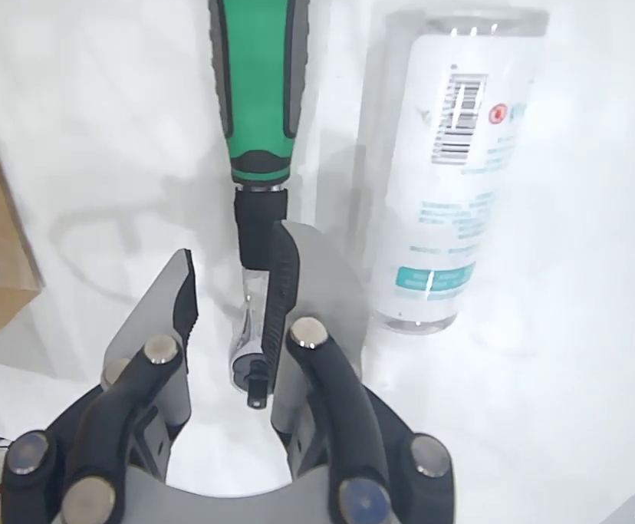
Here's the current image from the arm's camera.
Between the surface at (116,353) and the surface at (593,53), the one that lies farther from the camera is the surface at (593,53).
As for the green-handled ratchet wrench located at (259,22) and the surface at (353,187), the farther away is the surface at (353,187).
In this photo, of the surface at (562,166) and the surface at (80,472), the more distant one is the surface at (562,166).
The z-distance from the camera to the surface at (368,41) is 12.0 centimeters.
